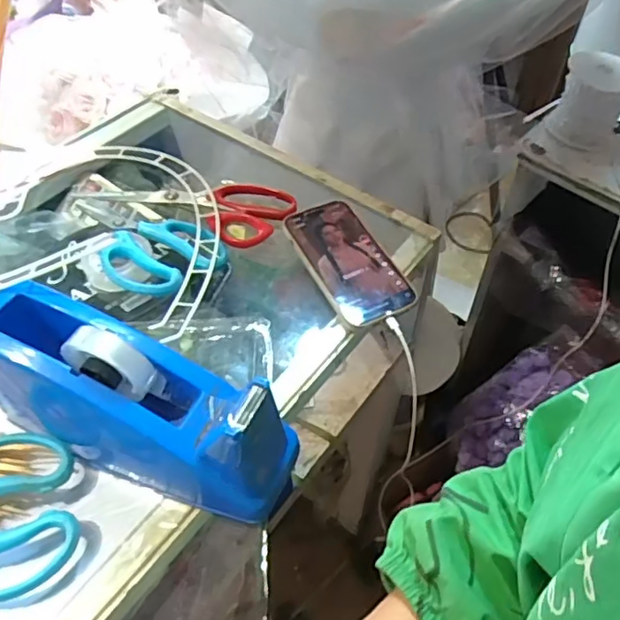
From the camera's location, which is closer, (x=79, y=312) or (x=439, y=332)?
(x=79, y=312)

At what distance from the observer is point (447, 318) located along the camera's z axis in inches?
29.02

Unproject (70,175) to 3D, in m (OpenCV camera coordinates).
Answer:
(-0.248, -0.140, 0.633)

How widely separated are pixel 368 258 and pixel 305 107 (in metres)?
0.25

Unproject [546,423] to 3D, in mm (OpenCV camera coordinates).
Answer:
(139, 67, 331)

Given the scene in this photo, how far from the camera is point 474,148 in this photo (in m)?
0.92

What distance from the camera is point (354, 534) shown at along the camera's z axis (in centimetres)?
108.7

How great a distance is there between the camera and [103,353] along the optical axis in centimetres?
37.2

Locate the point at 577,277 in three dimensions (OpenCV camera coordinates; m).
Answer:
(0.364, -0.044, 0.760)

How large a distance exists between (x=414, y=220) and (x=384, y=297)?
0.357ft

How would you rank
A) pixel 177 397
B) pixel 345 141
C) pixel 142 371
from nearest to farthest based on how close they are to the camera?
pixel 142 371 < pixel 177 397 < pixel 345 141

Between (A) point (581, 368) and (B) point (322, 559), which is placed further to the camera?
(B) point (322, 559)

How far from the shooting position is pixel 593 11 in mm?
724

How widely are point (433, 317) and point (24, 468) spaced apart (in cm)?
48.3

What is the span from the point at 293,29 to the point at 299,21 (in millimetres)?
15

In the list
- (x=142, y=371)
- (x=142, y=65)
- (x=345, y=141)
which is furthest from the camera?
(x=142, y=65)

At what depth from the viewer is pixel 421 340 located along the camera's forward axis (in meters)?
0.74

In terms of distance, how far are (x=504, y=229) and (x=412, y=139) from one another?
0.20 m

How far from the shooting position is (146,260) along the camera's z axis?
20.34 inches

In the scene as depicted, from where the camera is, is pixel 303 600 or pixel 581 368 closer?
pixel 581 368

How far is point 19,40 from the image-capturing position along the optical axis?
40.03 inches

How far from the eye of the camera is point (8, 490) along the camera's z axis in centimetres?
39.7

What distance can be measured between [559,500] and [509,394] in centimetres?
63.1
